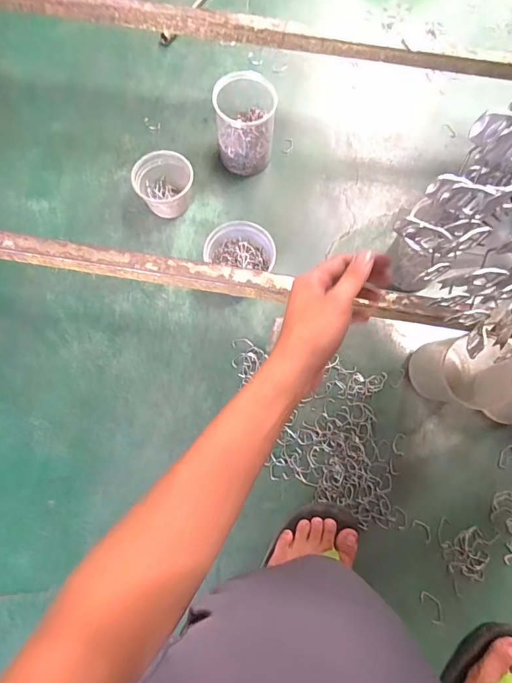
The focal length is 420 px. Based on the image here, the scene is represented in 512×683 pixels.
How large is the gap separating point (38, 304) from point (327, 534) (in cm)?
59.6

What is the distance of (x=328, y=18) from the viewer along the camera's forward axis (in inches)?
36.41

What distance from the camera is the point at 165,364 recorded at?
0.691m

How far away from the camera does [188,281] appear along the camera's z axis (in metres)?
0.565

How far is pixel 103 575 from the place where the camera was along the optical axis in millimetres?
292

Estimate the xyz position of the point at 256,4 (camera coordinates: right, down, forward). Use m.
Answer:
(0.000, -0.759, 0.942)

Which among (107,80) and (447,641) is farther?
(107,80)

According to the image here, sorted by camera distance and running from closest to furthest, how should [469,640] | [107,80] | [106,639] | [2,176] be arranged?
[106,639] < [469,640] < [2,176] < [107,80]

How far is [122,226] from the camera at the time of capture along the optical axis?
763 millimetres

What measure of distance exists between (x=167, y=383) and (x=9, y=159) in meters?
0.545

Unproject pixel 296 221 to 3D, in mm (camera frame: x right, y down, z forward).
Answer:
(77, -226, 784)

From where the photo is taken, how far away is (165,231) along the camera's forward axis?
76.8 cm

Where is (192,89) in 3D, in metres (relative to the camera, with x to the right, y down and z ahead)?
(-0.131, -0.516, 0.858)

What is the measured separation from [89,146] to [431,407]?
2.630 ft

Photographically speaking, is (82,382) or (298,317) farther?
(82,382)

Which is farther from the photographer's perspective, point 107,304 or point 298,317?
point 107,304

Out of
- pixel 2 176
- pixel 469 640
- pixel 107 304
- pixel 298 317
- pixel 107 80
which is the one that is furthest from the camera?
pixel 107 80

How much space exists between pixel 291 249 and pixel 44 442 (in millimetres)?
526

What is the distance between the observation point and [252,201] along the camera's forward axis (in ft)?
2.594

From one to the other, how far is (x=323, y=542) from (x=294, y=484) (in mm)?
91

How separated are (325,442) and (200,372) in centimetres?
23.1

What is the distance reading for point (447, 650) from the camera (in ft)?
1.869

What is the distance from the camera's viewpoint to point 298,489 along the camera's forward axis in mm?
636
